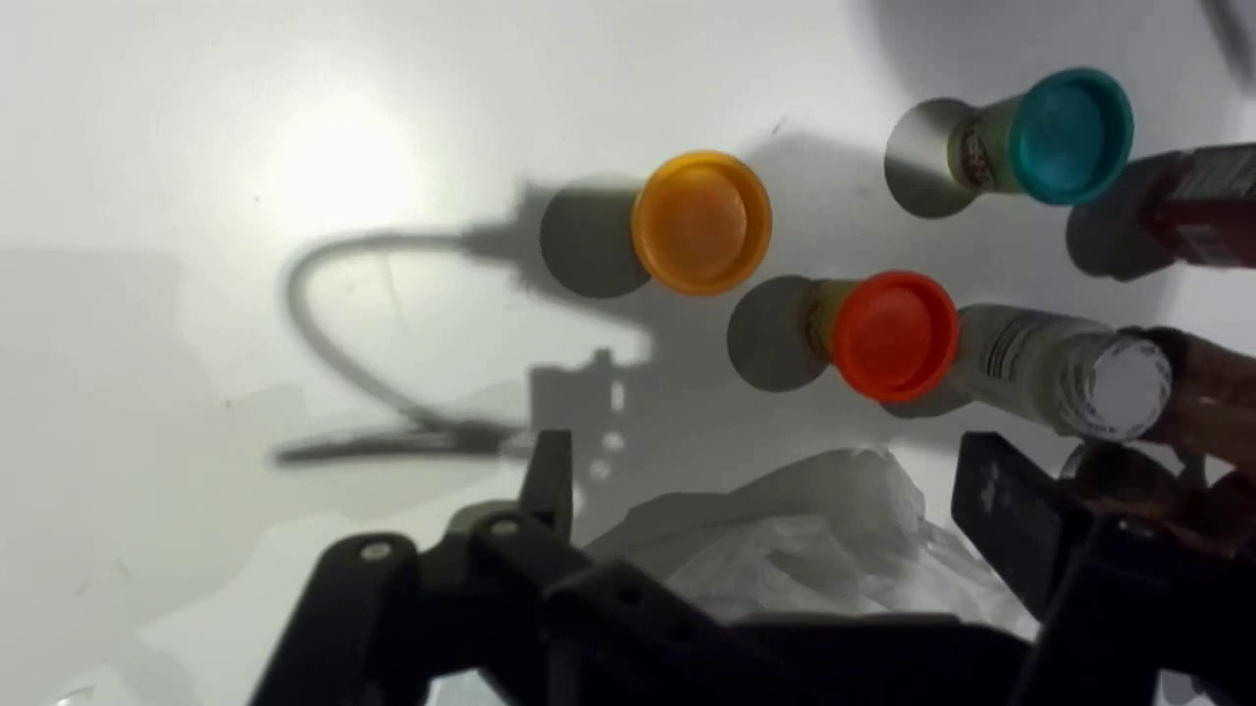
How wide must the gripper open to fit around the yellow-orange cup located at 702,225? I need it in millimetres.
about 50 millimetres

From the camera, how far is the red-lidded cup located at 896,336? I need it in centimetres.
about 28.1 centimetres

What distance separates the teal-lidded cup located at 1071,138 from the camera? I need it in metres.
about 0.282 metres

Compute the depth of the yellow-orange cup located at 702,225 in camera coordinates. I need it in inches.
about 10.1 inches

